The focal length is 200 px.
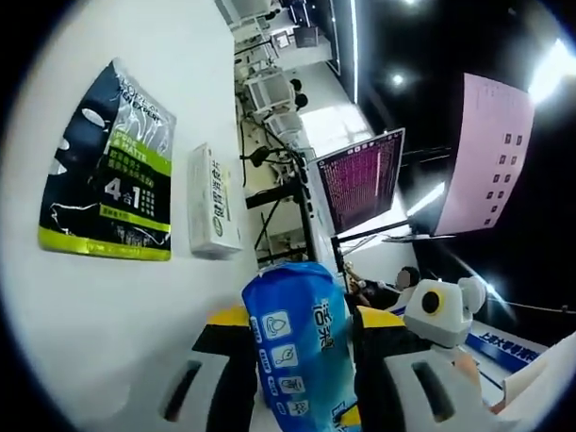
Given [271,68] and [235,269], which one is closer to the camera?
[235,269]

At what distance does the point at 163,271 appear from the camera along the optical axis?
0.432 ft

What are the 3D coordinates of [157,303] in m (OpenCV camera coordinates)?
(-0.098, 0.063, 0.114)

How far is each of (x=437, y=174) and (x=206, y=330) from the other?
3.735m

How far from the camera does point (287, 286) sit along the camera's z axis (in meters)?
0.087

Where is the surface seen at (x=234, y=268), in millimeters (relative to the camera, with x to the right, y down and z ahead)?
(-70, 67, 244)

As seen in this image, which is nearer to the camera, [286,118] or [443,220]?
[443,220]

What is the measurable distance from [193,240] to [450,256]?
158.01 inches

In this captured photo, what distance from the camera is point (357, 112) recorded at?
4479 millimetres

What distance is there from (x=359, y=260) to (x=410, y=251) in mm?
1230

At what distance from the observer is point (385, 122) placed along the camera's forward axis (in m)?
3.617

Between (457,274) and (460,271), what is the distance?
0.125 meters

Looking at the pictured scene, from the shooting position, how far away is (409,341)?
5.6 centimetres

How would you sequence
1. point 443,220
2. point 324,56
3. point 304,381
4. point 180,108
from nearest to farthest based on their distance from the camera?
1. point 304,381
2. point 180,108
3. point 443,220
4. point 324,56

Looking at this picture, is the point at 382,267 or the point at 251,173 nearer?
the point at 251,173

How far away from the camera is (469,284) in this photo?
0.130 m

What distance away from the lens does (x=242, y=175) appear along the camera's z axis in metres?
0.366

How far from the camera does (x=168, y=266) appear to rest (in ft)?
0.456

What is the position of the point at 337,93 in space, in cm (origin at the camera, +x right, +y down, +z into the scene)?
(130.0, -336.0, 458.6)

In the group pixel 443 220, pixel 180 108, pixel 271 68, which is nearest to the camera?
pixel 180 108

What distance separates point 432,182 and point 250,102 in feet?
10.773

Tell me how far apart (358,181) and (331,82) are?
18.581 feet

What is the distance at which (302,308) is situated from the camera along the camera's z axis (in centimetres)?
8.3
